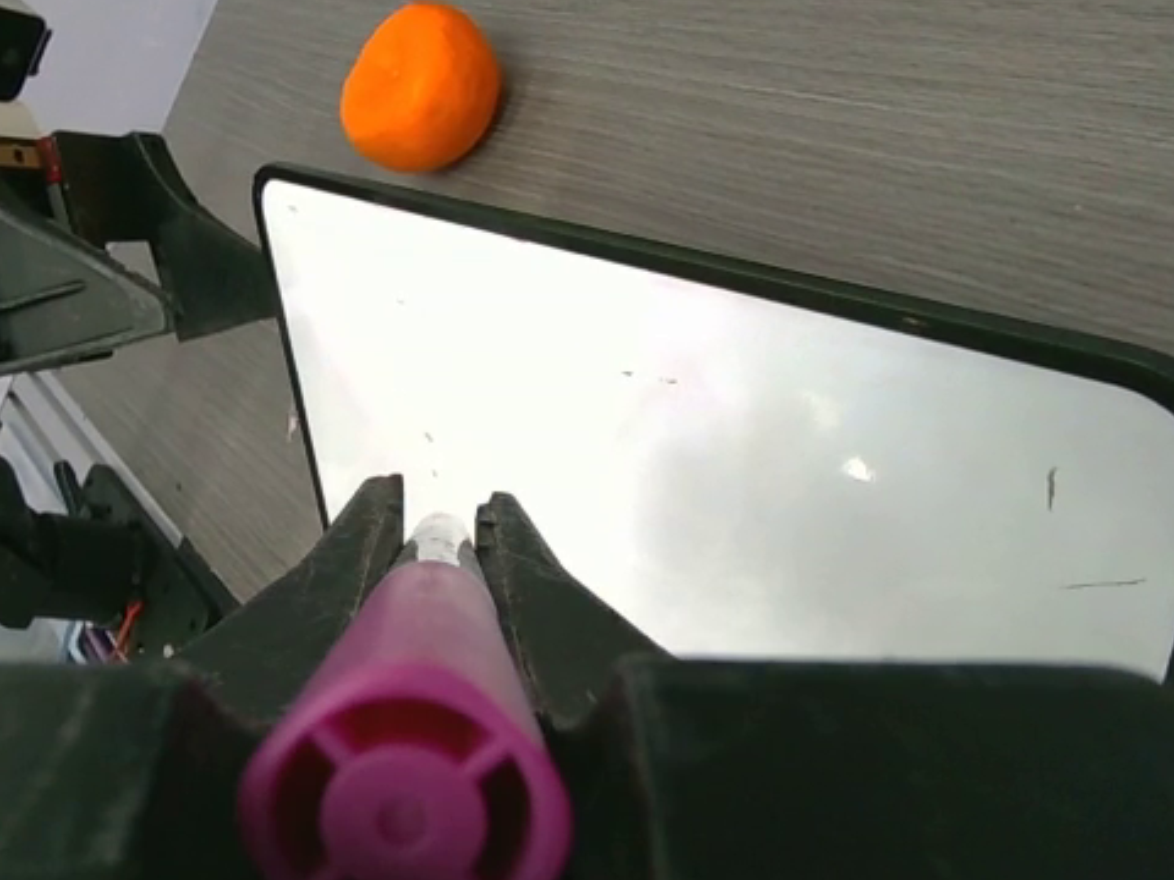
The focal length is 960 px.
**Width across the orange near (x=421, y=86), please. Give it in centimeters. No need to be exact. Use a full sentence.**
The real width of the orange near (x=421, y=86) is roughly 7 centimeters.

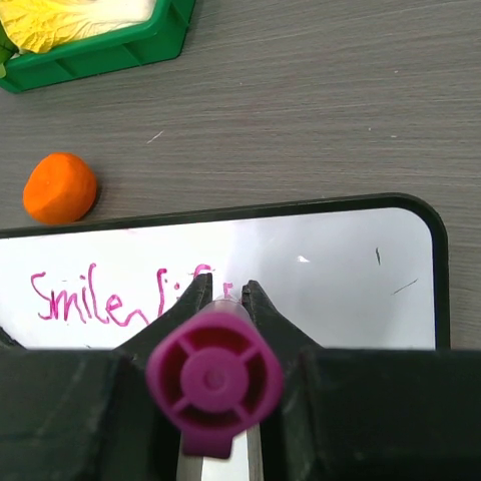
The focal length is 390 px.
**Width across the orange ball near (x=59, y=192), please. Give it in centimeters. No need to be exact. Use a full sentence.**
The real width of the orange ball near (x=59, y=192) is roughly 8 centimeters.

